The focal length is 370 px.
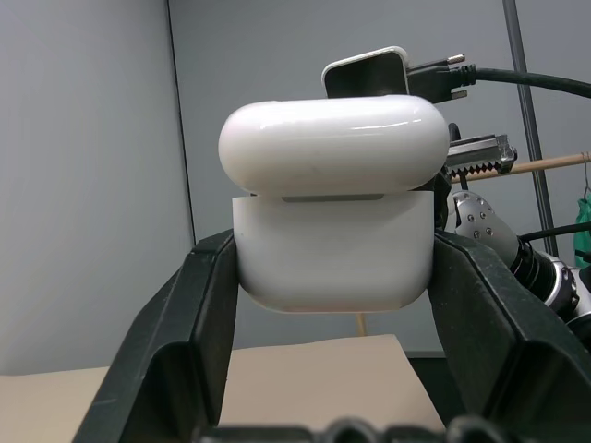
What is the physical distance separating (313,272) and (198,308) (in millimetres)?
32

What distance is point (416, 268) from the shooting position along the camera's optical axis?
8.4 centimetres

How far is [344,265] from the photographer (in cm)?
8.8

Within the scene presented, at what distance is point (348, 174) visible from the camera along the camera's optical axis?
78 millimetres

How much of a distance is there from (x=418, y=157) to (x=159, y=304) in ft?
0.192

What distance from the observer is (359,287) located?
8.8 centimetres

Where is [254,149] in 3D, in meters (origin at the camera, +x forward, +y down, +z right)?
(0.077, -0.016, -0.009)

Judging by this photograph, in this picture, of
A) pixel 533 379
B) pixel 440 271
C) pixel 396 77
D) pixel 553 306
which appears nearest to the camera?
pixel 533 379

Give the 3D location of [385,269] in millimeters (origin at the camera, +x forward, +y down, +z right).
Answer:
(86, 11, 21)

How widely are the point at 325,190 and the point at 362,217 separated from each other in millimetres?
12

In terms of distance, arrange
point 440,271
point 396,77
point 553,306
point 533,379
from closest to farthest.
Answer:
point 533,379, point 440,271, point 396,77, point 553,306

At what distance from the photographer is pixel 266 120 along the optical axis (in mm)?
77

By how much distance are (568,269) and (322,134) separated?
1.055ft

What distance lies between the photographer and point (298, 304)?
90 millimetres

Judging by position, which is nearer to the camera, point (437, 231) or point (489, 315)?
point (489, 315)

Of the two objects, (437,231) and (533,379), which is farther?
(437,231)

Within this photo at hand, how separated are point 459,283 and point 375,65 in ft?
0.470

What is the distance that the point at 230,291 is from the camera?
8.9 cm

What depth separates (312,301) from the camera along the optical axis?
90 millimetres

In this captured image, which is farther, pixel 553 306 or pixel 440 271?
pixel 553 306

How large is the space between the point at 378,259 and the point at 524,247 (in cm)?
25.8

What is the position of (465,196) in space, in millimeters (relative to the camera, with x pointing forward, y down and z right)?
(265, -20, 124)

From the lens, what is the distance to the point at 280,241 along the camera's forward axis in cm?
8.8
